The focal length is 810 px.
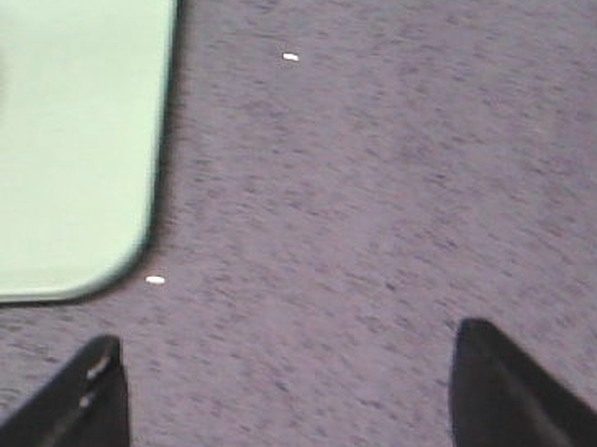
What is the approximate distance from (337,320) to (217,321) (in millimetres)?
46

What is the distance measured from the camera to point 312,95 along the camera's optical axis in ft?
1.277

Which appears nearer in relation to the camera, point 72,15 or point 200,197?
point 200,197

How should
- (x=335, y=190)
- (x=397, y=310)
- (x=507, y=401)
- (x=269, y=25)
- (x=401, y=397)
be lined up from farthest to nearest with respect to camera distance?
(x=269, y=25) > (x=335, y=190) > (x=397, y=310) > (x=401, y=397) > (x=507, y=401)

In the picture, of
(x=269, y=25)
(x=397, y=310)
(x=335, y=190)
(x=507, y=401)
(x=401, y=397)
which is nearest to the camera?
(x=507, y=401)

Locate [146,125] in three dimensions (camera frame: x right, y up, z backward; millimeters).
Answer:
(-72, 46, -377)

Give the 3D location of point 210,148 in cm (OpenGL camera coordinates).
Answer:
(-4.1, 3.5, -37.1)

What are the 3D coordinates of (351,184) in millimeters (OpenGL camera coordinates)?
(23, 17, -355)

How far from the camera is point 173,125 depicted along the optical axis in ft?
1.251

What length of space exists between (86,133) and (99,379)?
29.6cm

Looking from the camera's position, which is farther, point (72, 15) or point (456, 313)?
point (72, 15)

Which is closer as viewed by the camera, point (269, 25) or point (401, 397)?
point (401, 397)

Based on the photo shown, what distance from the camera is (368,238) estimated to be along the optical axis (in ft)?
1.106

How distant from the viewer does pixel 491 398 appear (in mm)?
97

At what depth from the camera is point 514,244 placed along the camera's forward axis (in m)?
0.332

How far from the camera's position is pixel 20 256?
1.104ft

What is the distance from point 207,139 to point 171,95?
37mm

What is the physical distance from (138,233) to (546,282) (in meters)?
0.163

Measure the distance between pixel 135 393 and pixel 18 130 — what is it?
0.501ft

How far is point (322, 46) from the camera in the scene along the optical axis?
1.347 feet

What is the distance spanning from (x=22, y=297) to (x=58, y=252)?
0.027 m

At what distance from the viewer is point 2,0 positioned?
17.45 inches

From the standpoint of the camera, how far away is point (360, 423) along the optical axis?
289 millimetres
